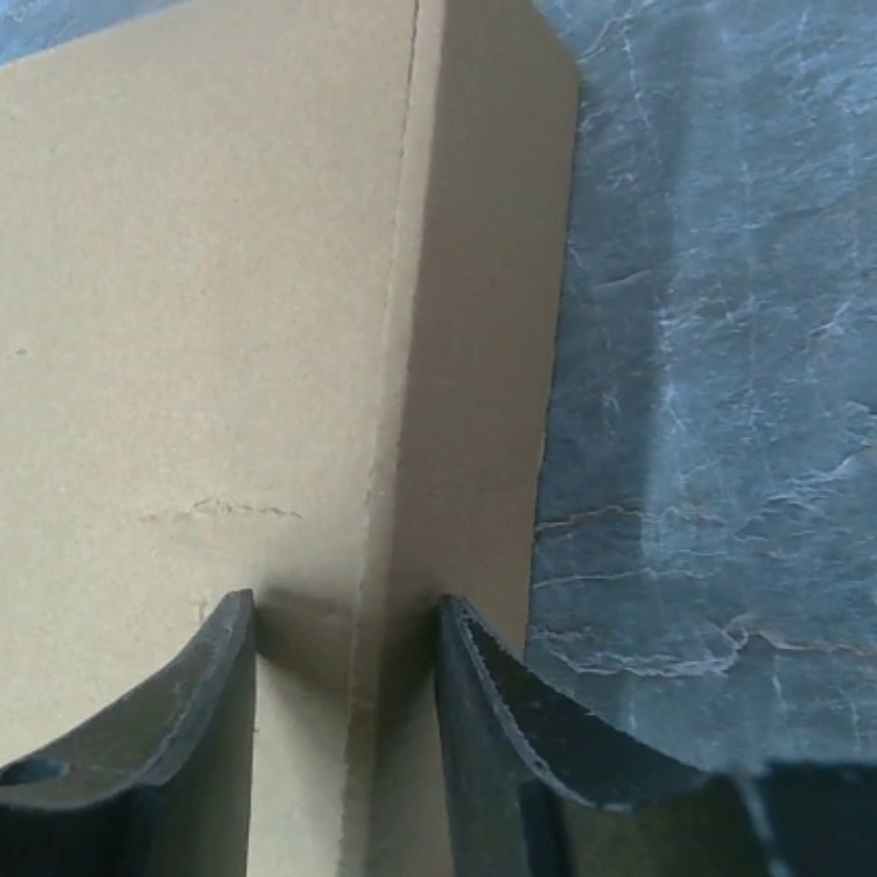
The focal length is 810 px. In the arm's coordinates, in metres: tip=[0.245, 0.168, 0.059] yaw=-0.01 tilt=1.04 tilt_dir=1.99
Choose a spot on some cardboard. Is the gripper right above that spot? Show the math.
Cardboard: at (156, 316)
Where the gripper would land: (352, 612)
Error right in the picture: about -0.041 m
Error up in the picture: about 0.059 m
Picture right, in the arm's axes = (cos(yaw), sin(yaw)) = (cos(-0.01), sin(-0.01)) = (1.000, -0.010)
Picture up, in the arm's axes = (-sin(yaw), cos(yaw)) = (0.010, 1.000)
Move = error right * picture right + error up * picture up = -0.041 * (1.000, -0.010) + 0.059 * (0.010, 1.000) = (-0.040, 0.059) m
Goal = tip + move = (0.245, 0.168) + (-0.040, 0.059) = (0.205, 0.227) m
Distance to move = sqrt((-0.040)^2 + 0.059^2) = 0.071 m
Lined up (within 0.02 m)? 0.071 >= 0.02, so no
